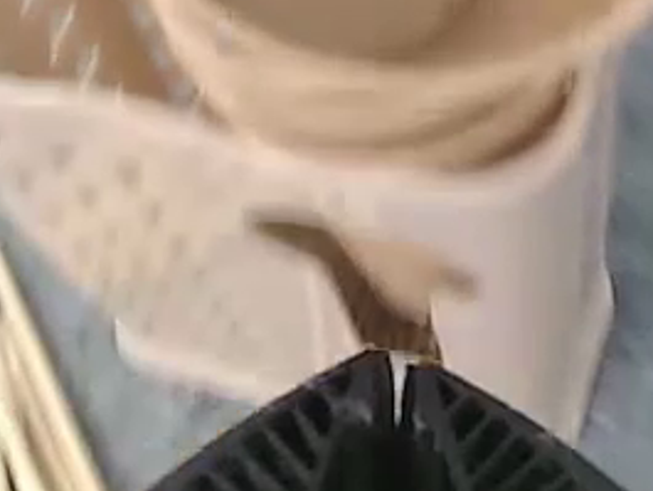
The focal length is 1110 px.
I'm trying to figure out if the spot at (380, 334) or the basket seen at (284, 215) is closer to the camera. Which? The basket seen at (284, 215), I think.
